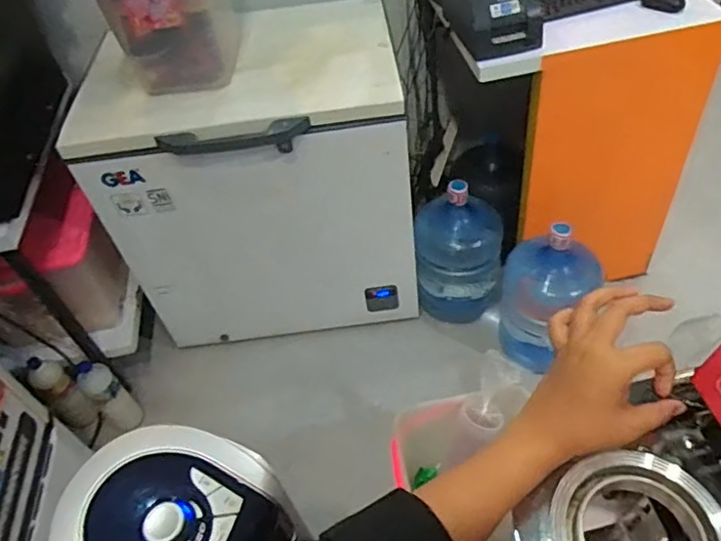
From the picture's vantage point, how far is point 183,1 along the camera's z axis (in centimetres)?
130.6

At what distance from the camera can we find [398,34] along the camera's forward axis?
1.84 meters

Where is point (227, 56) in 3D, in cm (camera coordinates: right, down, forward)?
(-33.4, -53.9, 146.1)

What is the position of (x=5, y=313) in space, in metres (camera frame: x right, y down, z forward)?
(-0.969, 0.117, 1.645)

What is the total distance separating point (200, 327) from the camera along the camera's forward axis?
1.93m

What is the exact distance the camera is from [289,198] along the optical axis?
1.64 m

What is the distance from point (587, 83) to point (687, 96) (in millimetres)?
259

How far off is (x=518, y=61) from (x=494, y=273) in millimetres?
664

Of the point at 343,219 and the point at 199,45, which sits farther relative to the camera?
the point at 343,219

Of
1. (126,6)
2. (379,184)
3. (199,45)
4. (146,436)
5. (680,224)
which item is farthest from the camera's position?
(680,224)

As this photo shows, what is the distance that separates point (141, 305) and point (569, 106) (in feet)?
4.51

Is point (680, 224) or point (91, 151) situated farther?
point (680, 224)

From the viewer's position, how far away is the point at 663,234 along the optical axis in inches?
72.66

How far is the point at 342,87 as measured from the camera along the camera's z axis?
1.37m

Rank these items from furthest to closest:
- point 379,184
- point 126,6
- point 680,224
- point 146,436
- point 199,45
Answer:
point 680,224
point 379,184
point 199,45
point 126,6
point 146,436

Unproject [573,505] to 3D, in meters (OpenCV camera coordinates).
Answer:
(0.168, 0.184, 0.461)

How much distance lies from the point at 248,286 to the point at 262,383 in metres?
0.33

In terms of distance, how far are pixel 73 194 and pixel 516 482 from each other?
4.971 feet

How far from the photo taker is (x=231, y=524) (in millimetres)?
484

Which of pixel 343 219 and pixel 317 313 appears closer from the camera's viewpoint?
pixel 343 219

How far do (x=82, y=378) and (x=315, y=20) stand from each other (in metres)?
1.16

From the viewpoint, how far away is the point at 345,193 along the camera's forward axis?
163.8cm

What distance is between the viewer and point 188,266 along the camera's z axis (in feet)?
5.76
